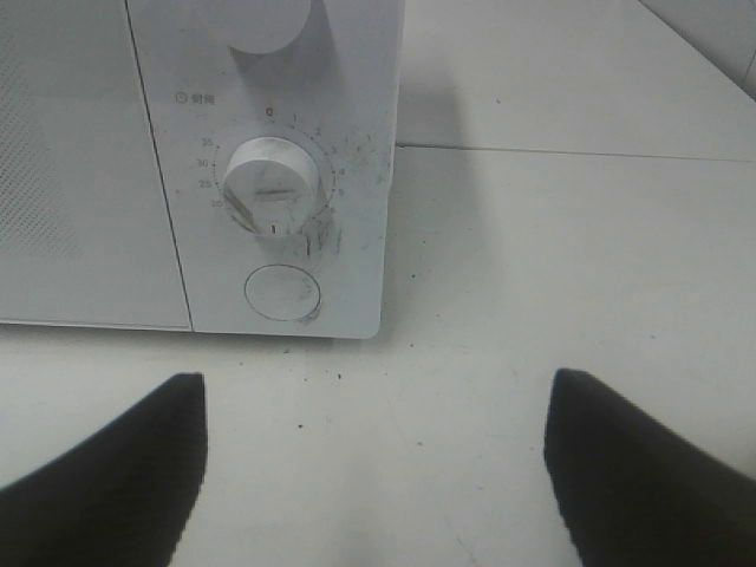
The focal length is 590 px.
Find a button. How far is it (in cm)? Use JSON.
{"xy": [281, 292], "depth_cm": 28.1}
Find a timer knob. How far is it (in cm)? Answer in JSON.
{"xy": [272, 180], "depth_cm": 22.6}
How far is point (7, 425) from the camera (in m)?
0.268
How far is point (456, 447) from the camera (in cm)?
26.8
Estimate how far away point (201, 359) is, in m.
0.305
